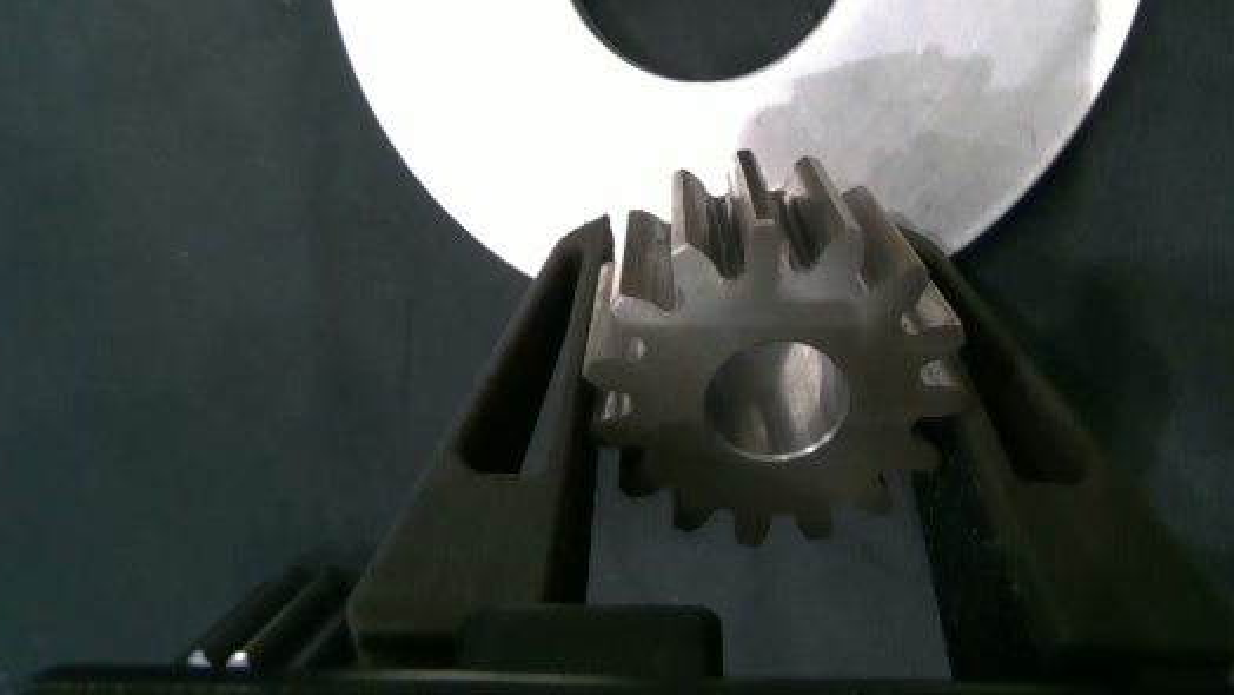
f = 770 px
Q: Reading the picture downward from its upper edge, which comes last, the silver disc or the gear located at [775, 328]?
A: The gear.
Q: Adding atmospheric haze in post, where far objects fade toward gray, which of the silver disc or the gear would fade more toward gray?
A: The silver disc.
